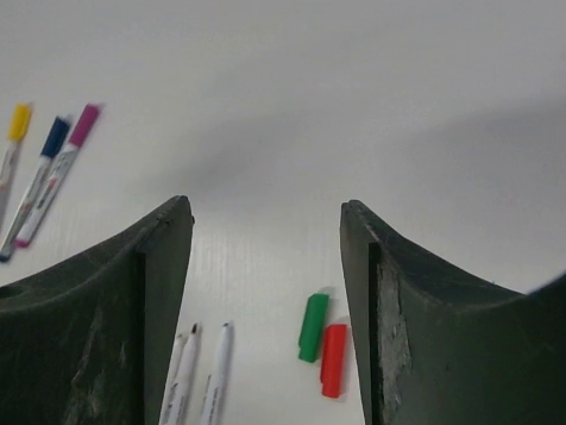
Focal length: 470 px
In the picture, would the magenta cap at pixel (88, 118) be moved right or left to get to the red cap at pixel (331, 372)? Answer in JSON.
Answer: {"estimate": "right"}
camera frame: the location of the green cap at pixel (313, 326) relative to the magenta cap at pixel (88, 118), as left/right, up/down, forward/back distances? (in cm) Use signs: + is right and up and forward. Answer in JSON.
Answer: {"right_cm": 20.0, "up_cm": -14.0, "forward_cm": -14.2}
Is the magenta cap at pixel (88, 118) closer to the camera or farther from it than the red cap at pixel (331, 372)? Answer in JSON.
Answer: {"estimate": "farther"}
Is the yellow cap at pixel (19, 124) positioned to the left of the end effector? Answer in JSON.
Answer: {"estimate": true}
